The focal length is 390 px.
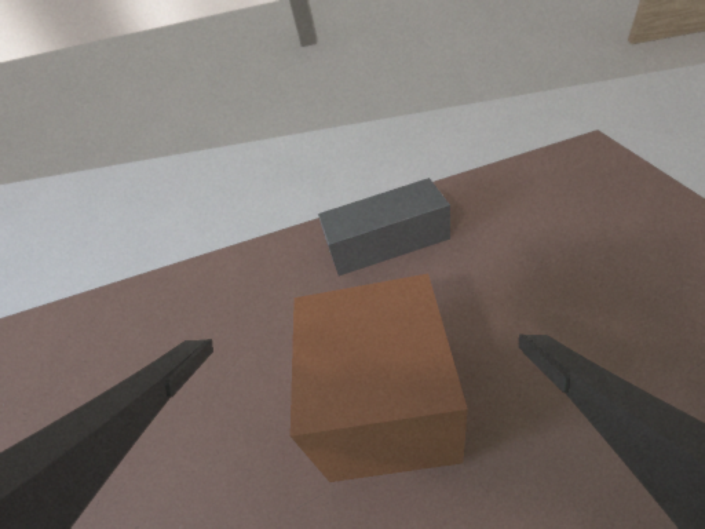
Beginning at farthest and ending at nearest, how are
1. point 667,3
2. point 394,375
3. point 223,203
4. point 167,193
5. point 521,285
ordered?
point 667,3 > point 167,193 > point 223,203 > point 521,285 > point 394,375

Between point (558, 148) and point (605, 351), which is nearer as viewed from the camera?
point (605, 351)

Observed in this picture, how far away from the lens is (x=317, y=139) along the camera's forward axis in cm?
33.6

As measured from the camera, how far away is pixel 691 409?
146 mm

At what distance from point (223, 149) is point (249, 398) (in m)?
0.251

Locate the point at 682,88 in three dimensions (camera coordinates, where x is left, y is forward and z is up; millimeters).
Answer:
(-244, 288, 130)

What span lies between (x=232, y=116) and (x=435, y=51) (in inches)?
49.56

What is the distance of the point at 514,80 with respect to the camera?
1.901 meters

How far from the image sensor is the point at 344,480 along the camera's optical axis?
15.2 centimetres

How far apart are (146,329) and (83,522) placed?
0.309 ft

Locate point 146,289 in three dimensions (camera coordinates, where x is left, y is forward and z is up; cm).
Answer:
(13.1, 24.7, -1.6)

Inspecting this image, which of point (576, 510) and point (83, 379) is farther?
point (83, 379)

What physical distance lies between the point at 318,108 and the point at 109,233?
6.465 ft

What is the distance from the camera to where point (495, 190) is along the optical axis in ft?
0.818

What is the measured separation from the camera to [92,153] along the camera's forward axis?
223.2 centimetres

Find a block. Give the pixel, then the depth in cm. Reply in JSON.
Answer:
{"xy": [375, 382], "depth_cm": 12.1}

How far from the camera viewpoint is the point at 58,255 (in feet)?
0.955

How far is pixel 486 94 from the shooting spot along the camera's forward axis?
186.0 cm
